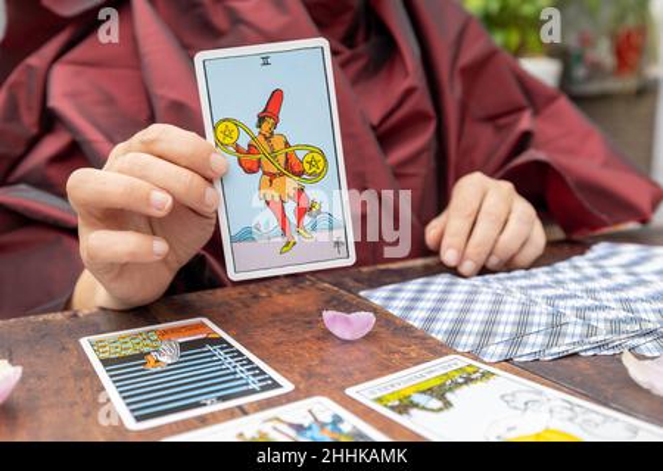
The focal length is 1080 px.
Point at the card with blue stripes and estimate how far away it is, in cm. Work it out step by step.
Pixel: (179, 371)
Edges: (95, 368), (292, 386)
Apparent span = sqrt((292 - 95)**2 + (386 - 368)**2) = 198 px
Physical span ~ 9.2 cm
Distance = focal length * physical span / apparent span = 1080 * 9.2 / 198 = 50.2 cm
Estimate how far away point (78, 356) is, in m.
0.523
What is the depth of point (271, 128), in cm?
58.0
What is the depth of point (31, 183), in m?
0.686
